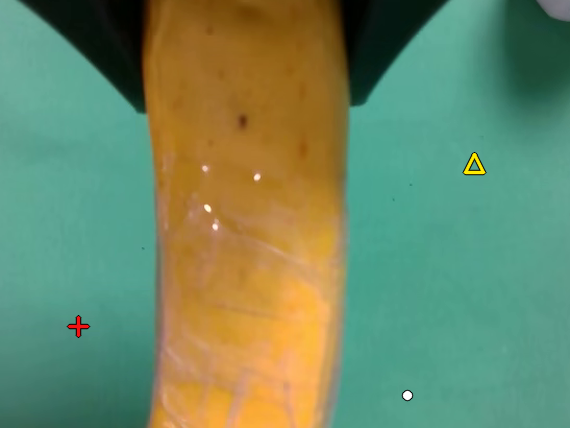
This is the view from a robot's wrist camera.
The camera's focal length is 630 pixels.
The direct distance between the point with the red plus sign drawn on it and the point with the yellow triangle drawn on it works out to 8.2 inches.
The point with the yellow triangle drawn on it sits 12.7 inches from the camera.
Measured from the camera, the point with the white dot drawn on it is 12.0 inches away.
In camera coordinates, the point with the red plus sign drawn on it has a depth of 11.7 inches.
